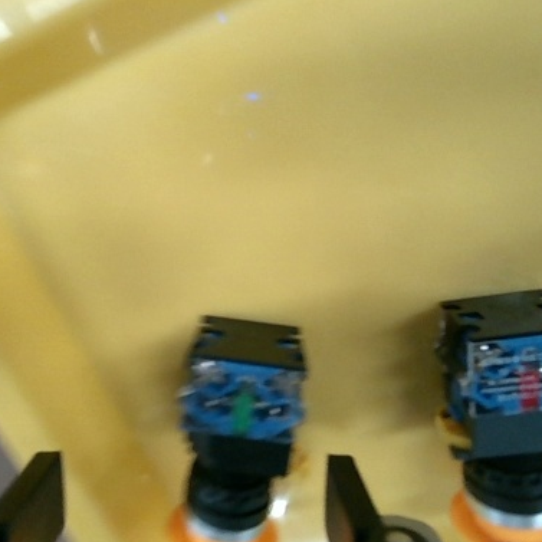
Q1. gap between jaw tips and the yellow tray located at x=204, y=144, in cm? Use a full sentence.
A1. The Euclidean distance from the gripper fingertips to the yellow tray located at x=204, y=144 is 9.9 centimetres.

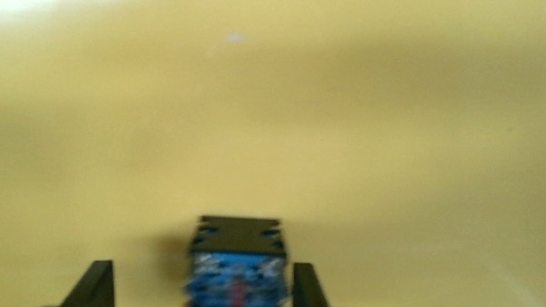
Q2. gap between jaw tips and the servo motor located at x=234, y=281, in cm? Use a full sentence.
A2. The Euclidean distance from the gripper fingertips to the servo motor located at x=234, y=281 is 1.7 centimetres.

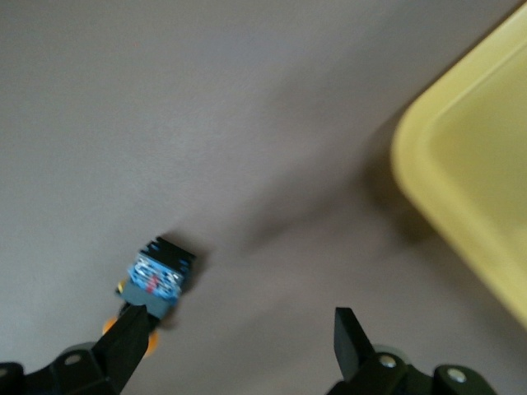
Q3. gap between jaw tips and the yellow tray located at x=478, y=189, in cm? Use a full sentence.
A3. The Euclidean distance from the gripper fingertips to the yellow tray located at x=478, y=189 is 15.8 centimetres.

